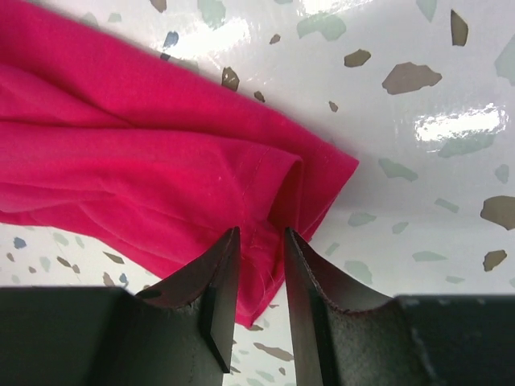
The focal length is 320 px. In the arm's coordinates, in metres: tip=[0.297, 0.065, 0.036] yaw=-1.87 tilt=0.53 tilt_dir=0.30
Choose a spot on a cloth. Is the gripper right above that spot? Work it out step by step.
Cloth: at (129, 152)
Where the gripper would land: (266, 227)
Offset right in the image ≈ -0.071 m
Offset up in the image ≈ 0.033 m
Image right, in the arm's axes = (cos(yaw), sin(yaw)) = (cos(-1.87), sin(-1.87)) = (-0.295, -0.956)
Image up, in the arm's axes = (-sin(yaw), cos(yaw)) = (0.956, -0.295)
Move = offset right × image right + offset up × image up = -0.071 × (-0.295, -0.956) + 0.033 × (0.956, -0.295) = (0.052, 0.058) m
Target = tip + move = (0.297, 0.065) + (0.052, 0.058) = (0.349, 0.123) m
Length of the move = √(0.052² + 0.058²) = 0.078 m
Lined up (within 0.02 m)? 0.078 ≥ 0.02, so no
